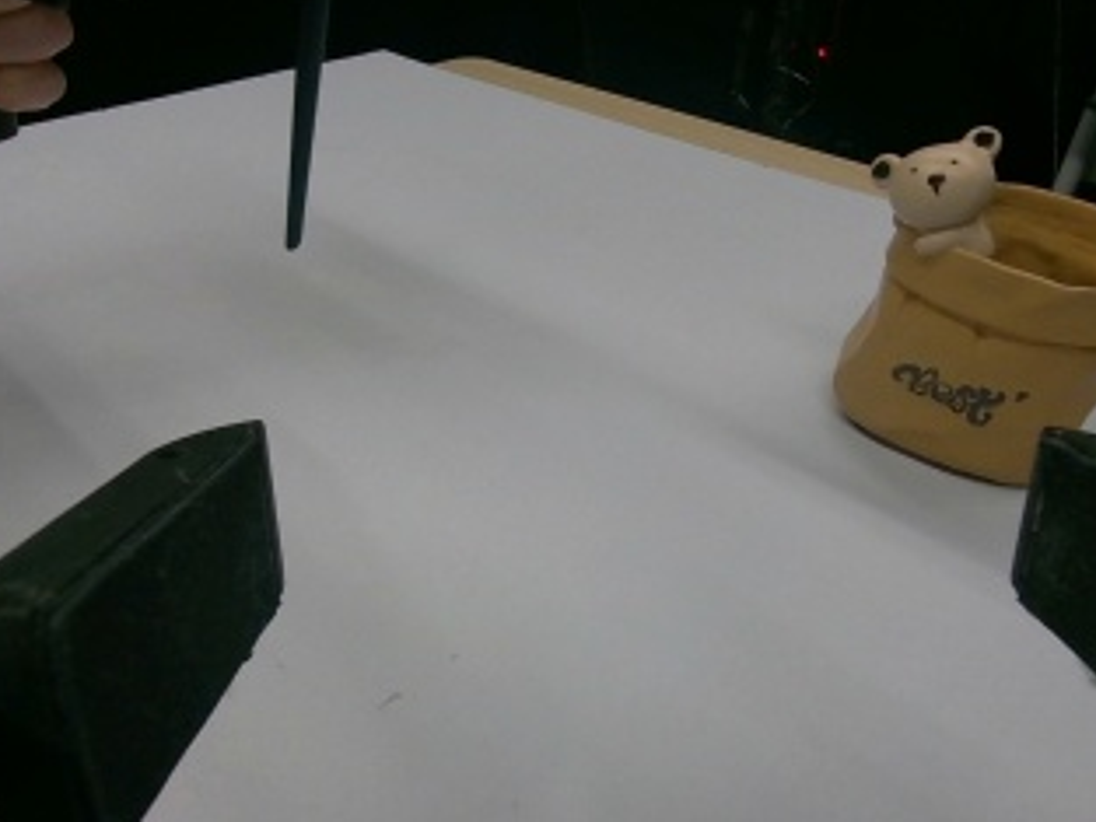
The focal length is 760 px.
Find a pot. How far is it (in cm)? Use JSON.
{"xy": [1006, 344], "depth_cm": 22.1}
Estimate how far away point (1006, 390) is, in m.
0.228
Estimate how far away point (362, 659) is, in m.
0.200
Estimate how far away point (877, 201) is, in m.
0.431
